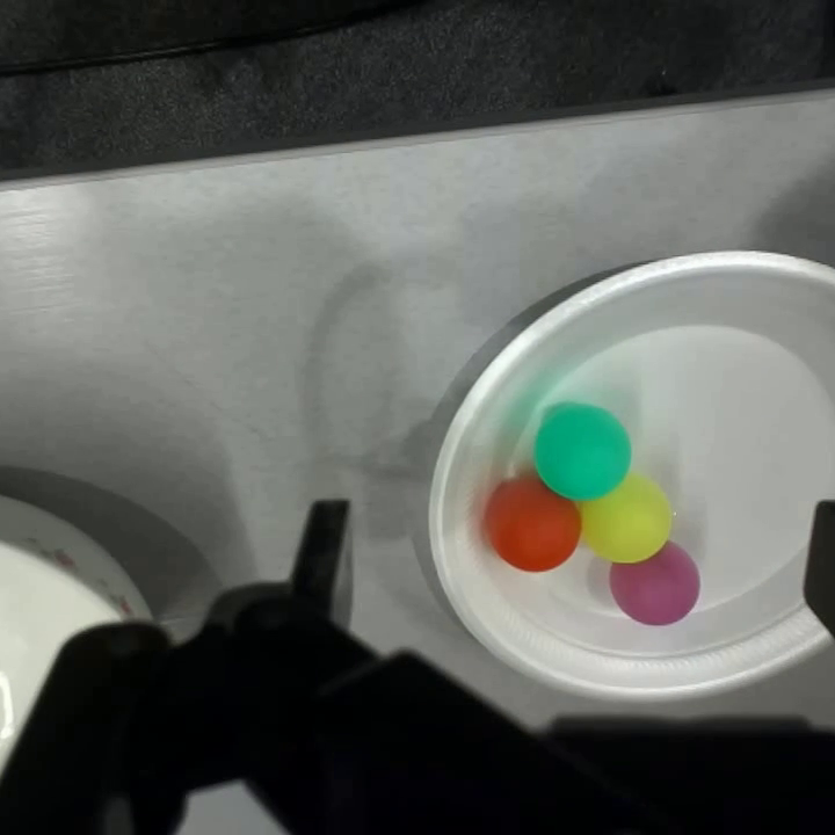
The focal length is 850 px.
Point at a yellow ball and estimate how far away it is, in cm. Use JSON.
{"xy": [626, 517], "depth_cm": 35.6}
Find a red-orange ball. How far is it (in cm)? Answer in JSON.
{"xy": [534, 525], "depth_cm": 34.9}
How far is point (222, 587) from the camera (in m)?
0.401
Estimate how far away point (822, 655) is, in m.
0.454
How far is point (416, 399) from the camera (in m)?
0.366
